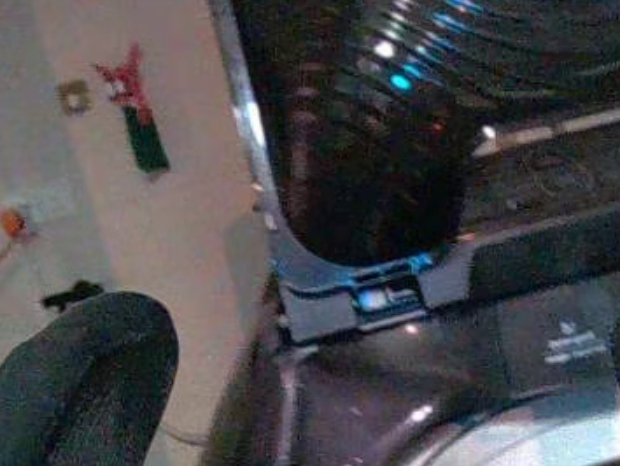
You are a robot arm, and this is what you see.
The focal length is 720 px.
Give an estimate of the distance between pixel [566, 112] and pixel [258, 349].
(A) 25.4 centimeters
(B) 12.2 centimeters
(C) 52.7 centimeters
(A) 25.4 centimeters
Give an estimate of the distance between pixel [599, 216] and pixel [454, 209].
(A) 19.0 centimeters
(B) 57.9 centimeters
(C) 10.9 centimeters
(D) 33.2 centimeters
(C) 10.9 centimeters
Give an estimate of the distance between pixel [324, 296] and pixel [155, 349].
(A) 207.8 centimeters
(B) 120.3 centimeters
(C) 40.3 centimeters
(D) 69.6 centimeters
(C) 40.3 centimeters
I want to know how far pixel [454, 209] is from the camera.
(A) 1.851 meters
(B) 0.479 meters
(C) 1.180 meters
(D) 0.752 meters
(B) 0.479 meters
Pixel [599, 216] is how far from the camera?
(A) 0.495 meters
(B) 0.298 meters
(A) 0.495 meters
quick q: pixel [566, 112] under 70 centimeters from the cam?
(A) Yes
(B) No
(A) Yes
